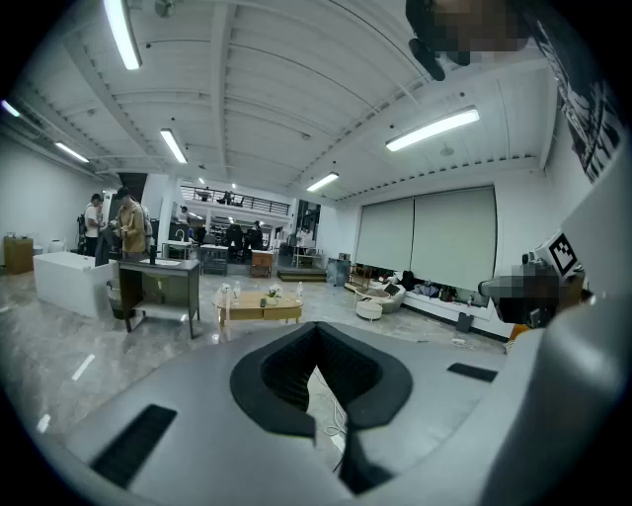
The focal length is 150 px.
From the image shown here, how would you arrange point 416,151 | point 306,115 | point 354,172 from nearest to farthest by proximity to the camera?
point 306,115
point 416,151
point 354,172

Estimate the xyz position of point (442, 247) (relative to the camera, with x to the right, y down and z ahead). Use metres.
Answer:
(2.714, -0.055, 2.569)

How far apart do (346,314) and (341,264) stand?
208.5 cm

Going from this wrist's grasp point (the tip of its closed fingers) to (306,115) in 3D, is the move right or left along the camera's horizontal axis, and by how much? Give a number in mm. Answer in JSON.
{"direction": "left", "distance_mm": 113}

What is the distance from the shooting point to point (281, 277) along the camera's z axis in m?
4.342

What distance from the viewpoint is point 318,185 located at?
10.899 ft

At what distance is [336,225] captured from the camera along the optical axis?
216.57 inches

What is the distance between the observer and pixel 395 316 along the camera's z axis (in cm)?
246.3

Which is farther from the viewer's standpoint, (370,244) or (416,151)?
(370,244)

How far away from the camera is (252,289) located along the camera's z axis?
124.05 inches

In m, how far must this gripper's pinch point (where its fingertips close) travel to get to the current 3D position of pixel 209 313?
2.389

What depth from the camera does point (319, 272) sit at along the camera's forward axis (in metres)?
4.999

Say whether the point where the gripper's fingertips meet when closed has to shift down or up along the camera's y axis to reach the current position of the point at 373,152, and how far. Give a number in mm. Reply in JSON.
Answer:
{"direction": "up", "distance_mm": 1831}

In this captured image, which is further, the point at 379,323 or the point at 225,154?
the point at 225,154

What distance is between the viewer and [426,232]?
2.902 meters

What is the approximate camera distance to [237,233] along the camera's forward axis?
447.1 cm

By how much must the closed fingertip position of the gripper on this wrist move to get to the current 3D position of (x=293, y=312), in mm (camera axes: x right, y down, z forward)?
(-226, 618, 1406)

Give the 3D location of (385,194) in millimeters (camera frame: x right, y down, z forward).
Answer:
(1943, -1525, 3686)

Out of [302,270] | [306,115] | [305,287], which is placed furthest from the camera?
[302,270]

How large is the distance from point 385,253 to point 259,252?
3526mm

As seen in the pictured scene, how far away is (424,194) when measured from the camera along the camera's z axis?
2911mm

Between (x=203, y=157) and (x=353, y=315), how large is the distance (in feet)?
15.595

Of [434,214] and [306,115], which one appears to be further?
[434,214]

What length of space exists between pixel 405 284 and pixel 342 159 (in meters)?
2.971

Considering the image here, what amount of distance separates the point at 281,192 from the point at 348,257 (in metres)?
3.019

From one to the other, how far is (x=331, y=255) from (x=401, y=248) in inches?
105.65

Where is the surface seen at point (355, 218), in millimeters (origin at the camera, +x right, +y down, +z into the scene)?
(1325, -1017, 4681)
